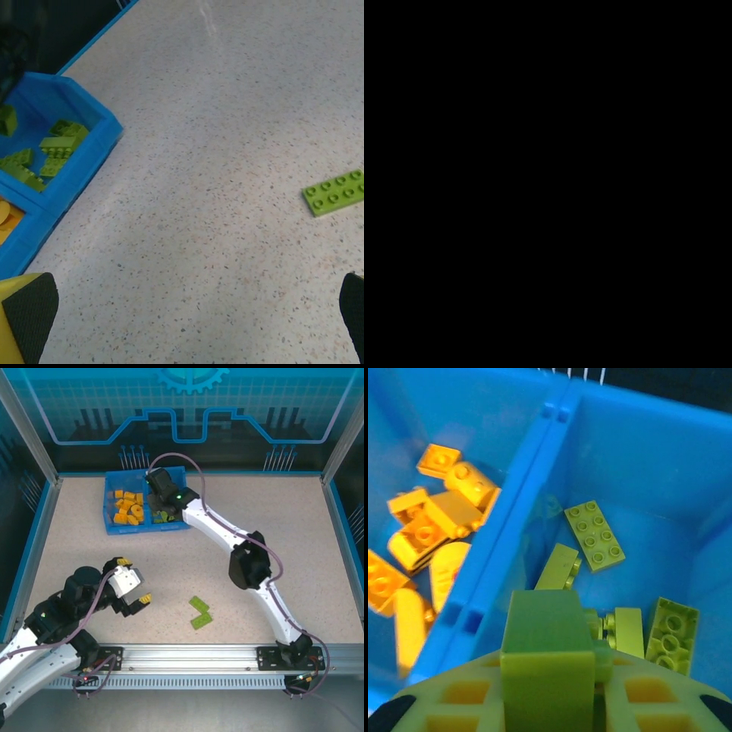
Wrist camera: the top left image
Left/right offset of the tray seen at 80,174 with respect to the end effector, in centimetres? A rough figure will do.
Close to 16 cm to the left.
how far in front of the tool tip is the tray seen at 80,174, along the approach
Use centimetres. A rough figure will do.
Approximately 28 cm.
